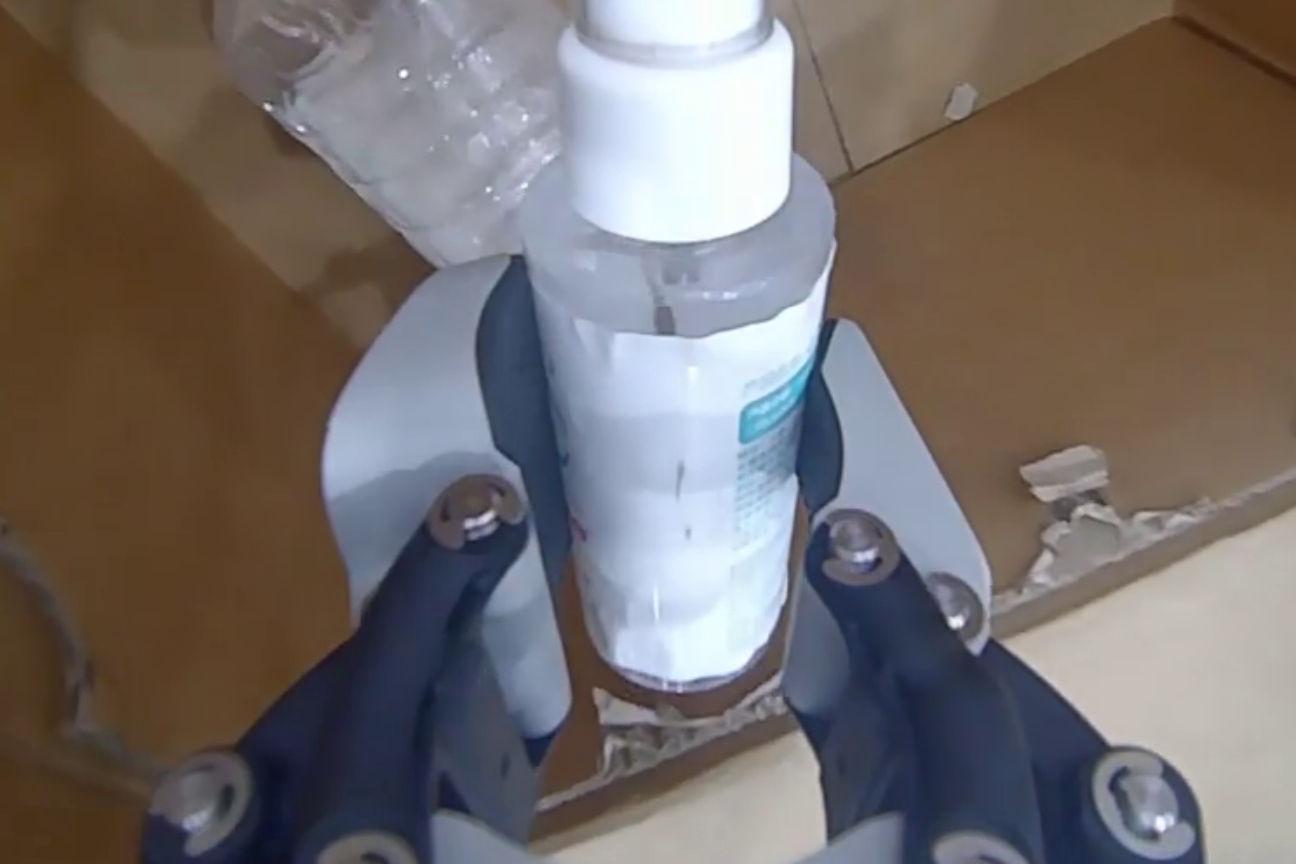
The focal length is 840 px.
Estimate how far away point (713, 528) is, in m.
0.122
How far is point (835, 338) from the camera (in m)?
0.123
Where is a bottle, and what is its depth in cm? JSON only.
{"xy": [681, 229], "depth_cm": 9.3}
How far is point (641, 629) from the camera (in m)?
0.136
